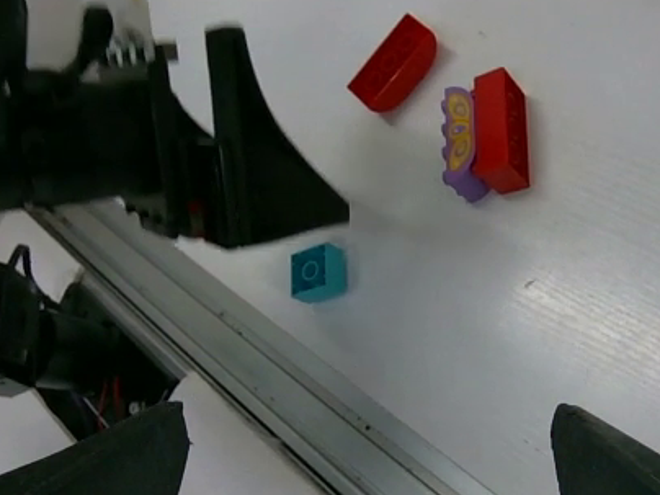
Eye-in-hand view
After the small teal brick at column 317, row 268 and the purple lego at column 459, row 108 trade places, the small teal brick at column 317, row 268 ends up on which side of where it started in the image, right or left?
Right

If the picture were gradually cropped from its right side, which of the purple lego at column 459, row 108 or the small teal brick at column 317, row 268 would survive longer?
The small teal brick

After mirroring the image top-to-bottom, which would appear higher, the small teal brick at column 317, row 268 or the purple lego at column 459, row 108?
The small teal brick

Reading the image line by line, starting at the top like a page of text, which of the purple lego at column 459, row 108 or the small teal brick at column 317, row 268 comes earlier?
The purple lego

